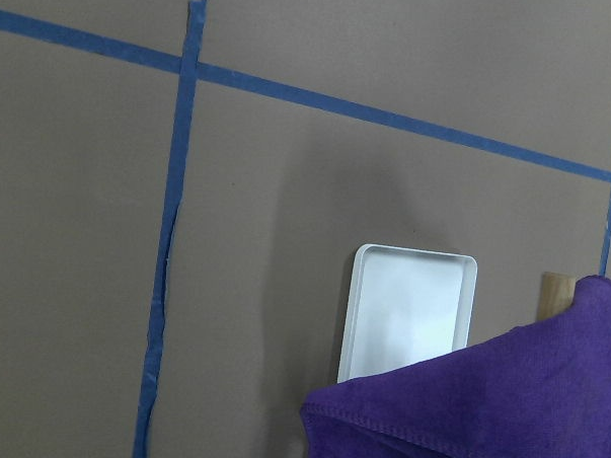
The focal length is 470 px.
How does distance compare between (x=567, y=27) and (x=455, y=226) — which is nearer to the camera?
(x=455, y=226)

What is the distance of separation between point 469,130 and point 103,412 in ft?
1.053

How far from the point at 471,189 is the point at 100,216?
0.890ft

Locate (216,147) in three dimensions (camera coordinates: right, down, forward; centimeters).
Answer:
(-5.4, -4.9, 28.6)

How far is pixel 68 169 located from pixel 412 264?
0.238m

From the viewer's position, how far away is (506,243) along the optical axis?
0.395 meters

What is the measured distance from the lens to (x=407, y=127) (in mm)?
344

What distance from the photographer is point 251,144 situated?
0.295 meters

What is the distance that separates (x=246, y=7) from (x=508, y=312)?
0.314 m

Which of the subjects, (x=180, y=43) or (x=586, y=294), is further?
(x=180, y=43)

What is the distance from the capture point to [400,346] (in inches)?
13.91

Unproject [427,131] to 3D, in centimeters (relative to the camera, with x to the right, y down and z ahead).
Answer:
(9.0, -7.3, 35.2)

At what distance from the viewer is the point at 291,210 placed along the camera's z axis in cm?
31.0

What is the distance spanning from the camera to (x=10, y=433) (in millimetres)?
250

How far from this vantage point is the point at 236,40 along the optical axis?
0.286 metres

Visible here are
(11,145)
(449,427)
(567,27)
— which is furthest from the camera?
(567,27)

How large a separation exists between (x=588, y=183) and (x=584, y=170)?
14 mm

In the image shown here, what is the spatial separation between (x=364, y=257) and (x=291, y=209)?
65mm

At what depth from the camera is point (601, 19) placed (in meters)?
0.424

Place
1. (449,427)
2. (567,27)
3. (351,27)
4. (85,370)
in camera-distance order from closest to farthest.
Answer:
1. (449,427)
2. (85,370)
3. (351,27)
4. (567,27)

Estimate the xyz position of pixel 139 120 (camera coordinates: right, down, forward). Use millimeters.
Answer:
(-94, -62, 266)

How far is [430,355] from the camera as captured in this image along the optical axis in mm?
366

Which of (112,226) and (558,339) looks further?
(112,226)
